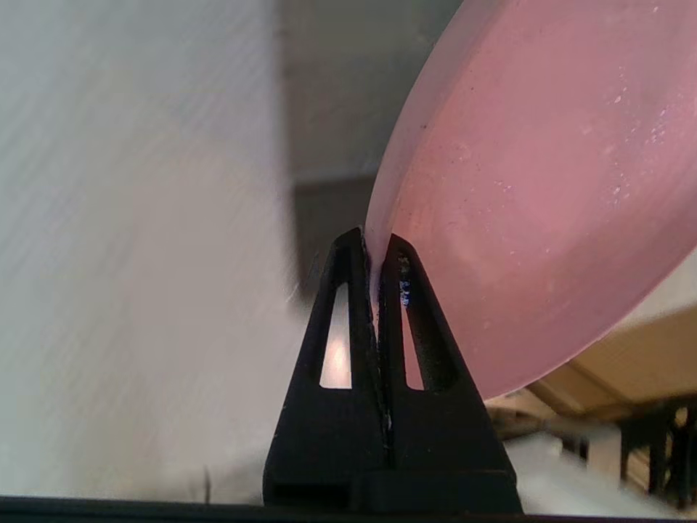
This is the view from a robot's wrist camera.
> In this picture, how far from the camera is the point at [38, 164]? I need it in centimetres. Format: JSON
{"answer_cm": 21}
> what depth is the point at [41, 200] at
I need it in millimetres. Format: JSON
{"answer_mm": 211}
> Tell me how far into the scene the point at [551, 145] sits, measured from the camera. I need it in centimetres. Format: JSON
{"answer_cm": 20}
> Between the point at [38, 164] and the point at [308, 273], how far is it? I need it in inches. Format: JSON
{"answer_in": 6}
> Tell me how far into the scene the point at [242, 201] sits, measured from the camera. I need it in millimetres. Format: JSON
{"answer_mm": 259}
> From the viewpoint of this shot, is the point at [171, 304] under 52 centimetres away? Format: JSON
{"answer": true}
